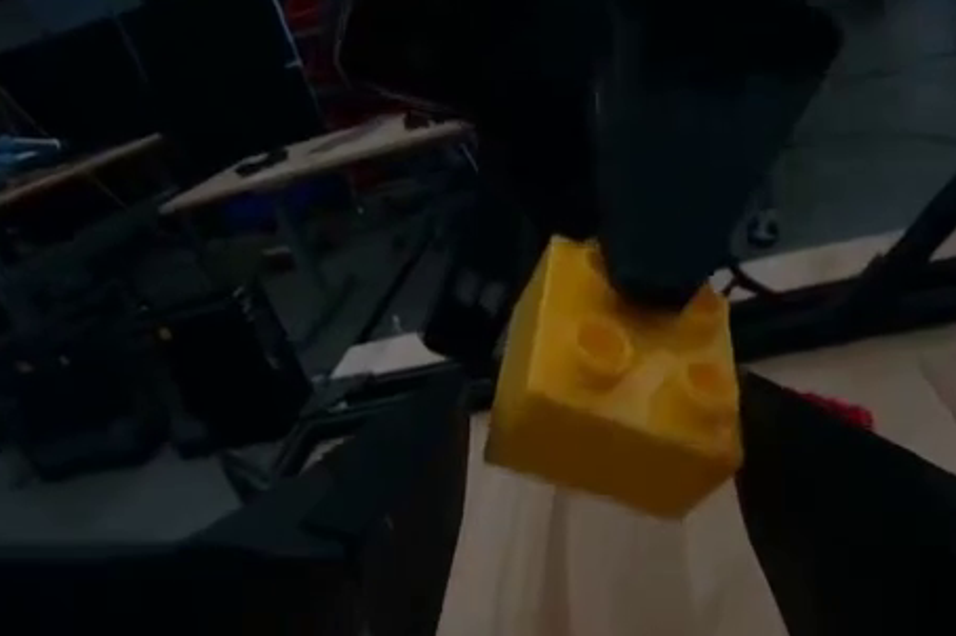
Looking through the wrist camera, do I go up or down to face the brick at (622, 380) head-on? up
